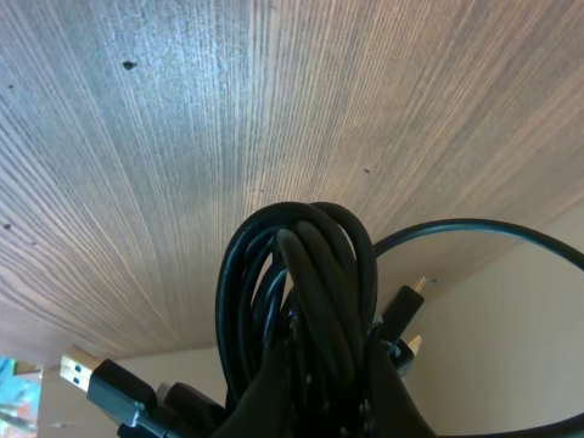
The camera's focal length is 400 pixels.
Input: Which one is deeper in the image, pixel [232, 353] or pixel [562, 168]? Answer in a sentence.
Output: Between pixel [232, 353] and pixel [562, 168], the one that lies farther from the camera is pixel [562, 168].
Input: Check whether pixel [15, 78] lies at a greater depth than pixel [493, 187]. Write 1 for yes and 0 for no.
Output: 0
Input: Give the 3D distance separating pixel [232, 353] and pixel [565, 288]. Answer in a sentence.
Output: The direct distance between pixel [232, 353] and pixel [565, 288] works out to 49.8 centimetres.
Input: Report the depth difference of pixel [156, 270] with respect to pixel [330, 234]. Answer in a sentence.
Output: The camera's distance to pixel [156, 270] is greater than its distance to pixel [330, 234] by 34.2 centimetres.
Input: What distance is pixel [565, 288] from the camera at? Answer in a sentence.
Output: Along the camera's viewing axis, pixel [565, 288] is 46.8 centimetres out.
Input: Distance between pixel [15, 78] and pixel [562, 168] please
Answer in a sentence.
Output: Pixel [15, 78] and pixel [562, 168] sit about 42.2 centimetres from each other.
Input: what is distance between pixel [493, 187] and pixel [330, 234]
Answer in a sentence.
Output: Taking depth into account, pixel [493, 187] and pixel [330, 234] are 32.8 centimetres apart.
